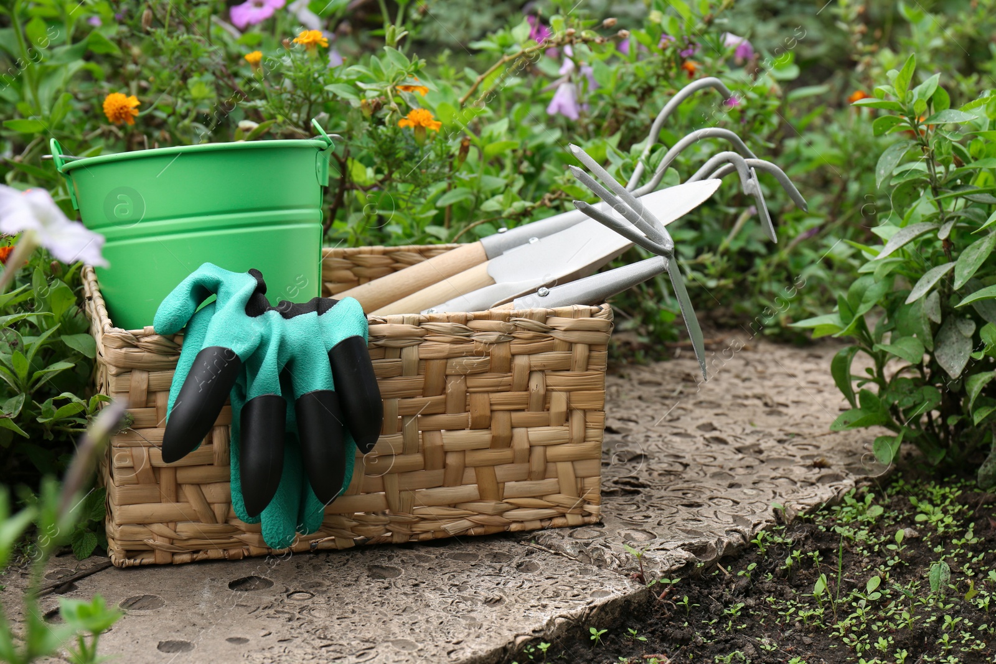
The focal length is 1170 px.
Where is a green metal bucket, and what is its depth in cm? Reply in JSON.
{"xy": [202, 216], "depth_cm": 76.4}
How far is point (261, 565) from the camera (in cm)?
75.2
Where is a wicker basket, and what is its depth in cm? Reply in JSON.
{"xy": [431, 449], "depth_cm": 76.5}
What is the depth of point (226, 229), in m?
0.77
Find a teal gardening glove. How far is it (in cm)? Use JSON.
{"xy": [271, 394], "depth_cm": 68.9}
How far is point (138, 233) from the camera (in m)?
0.76
